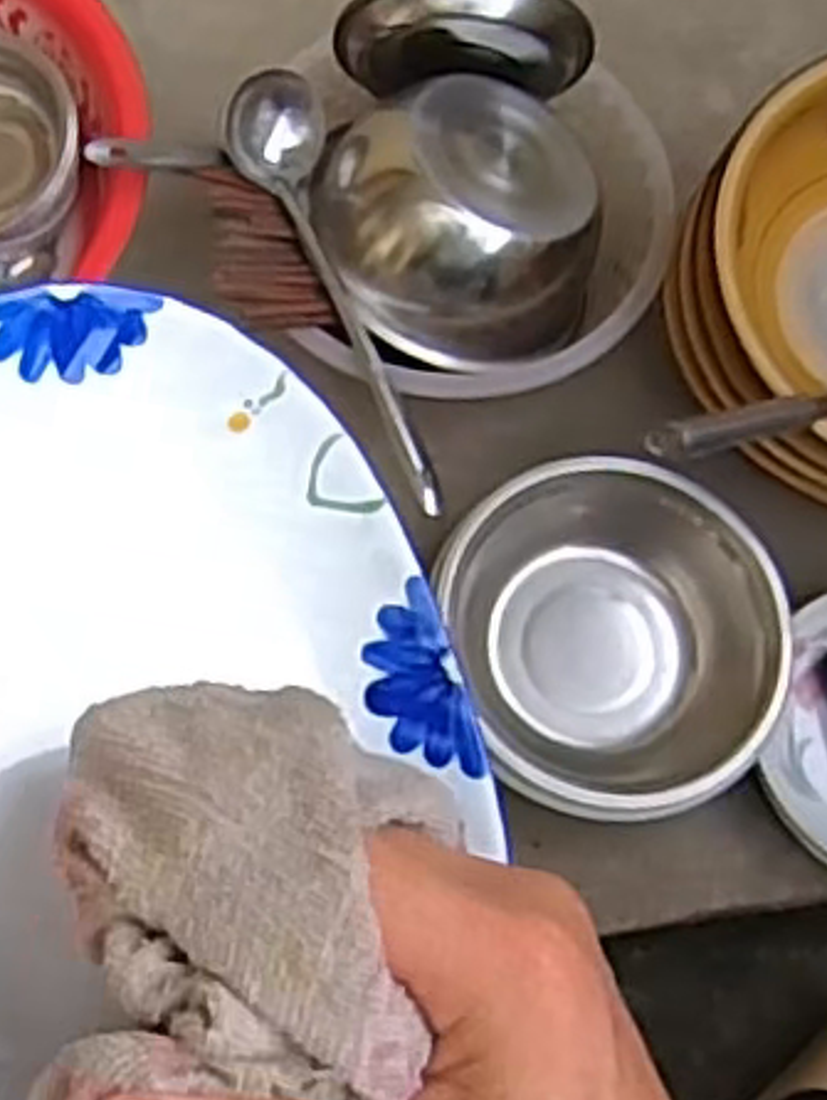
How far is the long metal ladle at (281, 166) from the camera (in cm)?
78.8
